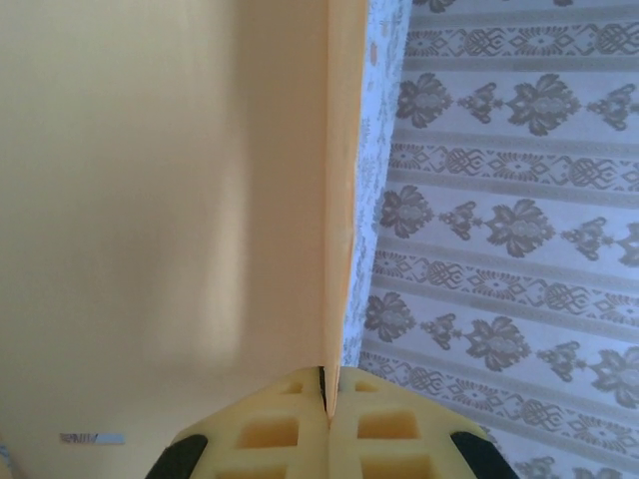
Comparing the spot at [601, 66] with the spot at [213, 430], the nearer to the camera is the spot at [213, 430].
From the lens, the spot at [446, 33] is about 47.5 centimeters away.
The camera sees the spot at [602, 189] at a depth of 42.0 centimeters.
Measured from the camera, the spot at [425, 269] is 49.9 centimeters away.
